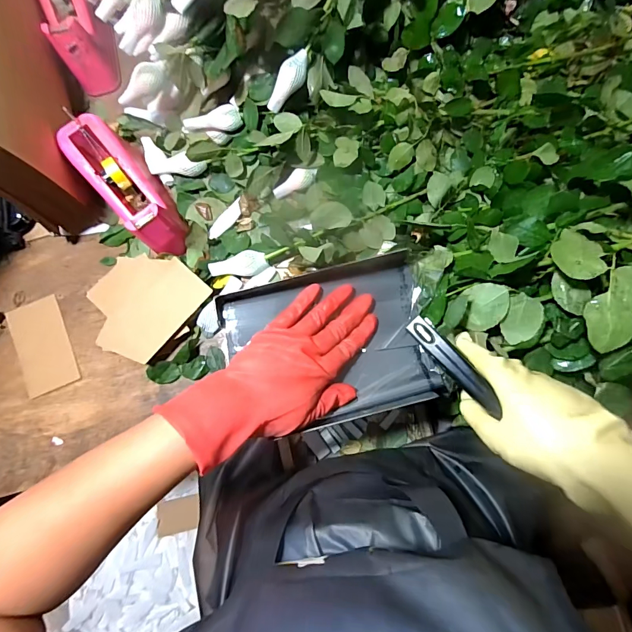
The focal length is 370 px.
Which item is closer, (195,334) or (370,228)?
(370,228)

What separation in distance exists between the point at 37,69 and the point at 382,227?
491 millimetres

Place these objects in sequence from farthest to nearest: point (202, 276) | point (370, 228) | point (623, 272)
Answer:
point (202, 276), point (370, 228), point (623, 272)

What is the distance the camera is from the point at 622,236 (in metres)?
0.39

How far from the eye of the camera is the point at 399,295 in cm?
40.8

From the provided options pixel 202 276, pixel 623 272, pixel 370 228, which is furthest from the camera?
pixel 202 276

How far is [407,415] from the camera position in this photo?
53.4 centimetres

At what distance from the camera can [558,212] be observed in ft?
1.40

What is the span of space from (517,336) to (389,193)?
0.26m

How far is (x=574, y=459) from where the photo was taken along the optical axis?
0.29 m

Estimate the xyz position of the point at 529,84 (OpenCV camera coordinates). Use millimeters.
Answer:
(311, -336, 519)

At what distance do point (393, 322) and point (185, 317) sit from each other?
29.5 centimetres

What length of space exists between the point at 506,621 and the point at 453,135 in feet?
1.84

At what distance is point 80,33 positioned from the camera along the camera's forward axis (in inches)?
21.11

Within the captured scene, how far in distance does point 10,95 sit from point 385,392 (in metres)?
0.53

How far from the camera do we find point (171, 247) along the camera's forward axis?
533 millimetres

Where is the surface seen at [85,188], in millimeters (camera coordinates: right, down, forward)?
(-326, -182, 536)

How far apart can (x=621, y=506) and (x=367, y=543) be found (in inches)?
7.70

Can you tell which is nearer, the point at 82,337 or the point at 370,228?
the point at 370,228

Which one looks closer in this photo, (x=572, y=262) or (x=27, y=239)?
(x=572, y=262)

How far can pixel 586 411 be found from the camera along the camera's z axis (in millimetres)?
306

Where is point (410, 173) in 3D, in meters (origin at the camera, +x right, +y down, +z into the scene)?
(0.127, -0.190, 0.484)

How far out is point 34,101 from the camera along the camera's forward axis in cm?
46.3
